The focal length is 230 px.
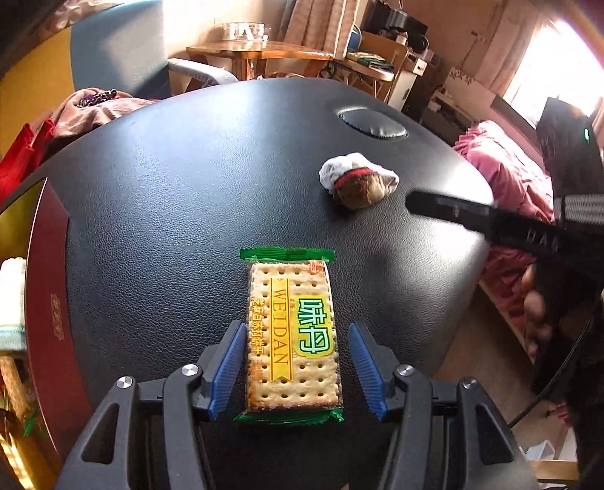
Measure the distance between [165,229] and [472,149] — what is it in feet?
2.86

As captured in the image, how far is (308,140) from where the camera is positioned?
272 millimetres

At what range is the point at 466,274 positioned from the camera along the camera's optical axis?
20.1 cm

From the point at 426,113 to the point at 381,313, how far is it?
256.2 centimetres

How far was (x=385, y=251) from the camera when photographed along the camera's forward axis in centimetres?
19.4

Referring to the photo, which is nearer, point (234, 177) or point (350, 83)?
point (234, 177)

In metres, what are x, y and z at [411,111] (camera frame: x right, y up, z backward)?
(1.148, 1.532, -1.752)

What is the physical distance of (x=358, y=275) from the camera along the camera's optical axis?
17.5 cm

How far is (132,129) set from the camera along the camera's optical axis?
0.786ft

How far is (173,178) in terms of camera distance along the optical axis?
19.7 cm

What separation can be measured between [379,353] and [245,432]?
91 millimetres

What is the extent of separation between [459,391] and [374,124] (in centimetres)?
43.1

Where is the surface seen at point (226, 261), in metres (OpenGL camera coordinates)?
(-0.050, 0.002, -0.162)

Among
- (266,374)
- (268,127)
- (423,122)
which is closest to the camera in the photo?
(266,374)

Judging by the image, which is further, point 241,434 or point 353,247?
point 353,247

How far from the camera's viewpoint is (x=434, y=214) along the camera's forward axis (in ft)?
0.43

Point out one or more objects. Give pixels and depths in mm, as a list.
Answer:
- black desk [170,211]: 176 mm

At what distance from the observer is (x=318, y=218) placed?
19.8 centimetres
